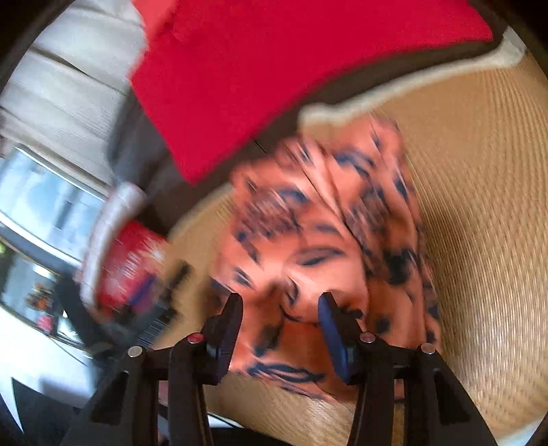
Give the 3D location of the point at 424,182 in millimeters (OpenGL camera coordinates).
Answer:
(157, 61, -177)

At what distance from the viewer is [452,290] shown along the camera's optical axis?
4.86 inches

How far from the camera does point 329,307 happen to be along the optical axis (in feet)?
0.320

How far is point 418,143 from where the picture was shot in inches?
7.72

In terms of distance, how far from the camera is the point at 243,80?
34.0cm

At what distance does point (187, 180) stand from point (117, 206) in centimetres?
23.7

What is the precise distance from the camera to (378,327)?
107 millimetres

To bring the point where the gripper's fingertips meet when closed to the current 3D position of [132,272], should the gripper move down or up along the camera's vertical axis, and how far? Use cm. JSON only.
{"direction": "down", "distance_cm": 6.6}

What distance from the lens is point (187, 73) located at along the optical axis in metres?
0.359

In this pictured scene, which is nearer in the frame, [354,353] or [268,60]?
[354,353]

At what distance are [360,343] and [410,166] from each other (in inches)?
8.45

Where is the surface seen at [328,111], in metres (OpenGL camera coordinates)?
(0.098, 0.238, -0.331)

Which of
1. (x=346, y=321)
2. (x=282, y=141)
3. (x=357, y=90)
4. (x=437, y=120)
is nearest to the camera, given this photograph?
(x=346, y=321)

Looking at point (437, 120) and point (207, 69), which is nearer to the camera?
point (437, 120)

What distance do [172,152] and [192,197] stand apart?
0.482 feet

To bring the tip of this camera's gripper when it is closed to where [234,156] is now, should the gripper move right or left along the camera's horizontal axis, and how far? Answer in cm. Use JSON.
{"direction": "left", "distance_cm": 9.9}

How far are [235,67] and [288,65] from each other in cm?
11.8

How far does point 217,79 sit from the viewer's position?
35.2 centimetres

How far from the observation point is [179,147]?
18.96 inches

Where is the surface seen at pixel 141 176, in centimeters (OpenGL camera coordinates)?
(-50.3, 23.6, -64.8)

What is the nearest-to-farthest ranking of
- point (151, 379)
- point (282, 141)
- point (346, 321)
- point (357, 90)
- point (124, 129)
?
point (151, 379) < point (346, 321) < point (357, 90) < point (282, 141) < point (124, 129)

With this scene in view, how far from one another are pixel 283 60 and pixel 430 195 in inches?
13.89

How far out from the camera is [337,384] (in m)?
0.096

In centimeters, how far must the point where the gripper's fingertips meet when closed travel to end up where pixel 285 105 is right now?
37.9

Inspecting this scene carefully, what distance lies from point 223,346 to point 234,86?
46.5cm

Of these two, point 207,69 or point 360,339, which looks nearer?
point 360,339

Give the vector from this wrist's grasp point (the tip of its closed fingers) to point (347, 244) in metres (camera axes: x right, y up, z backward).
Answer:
(0.047, 0.033, -0.008)
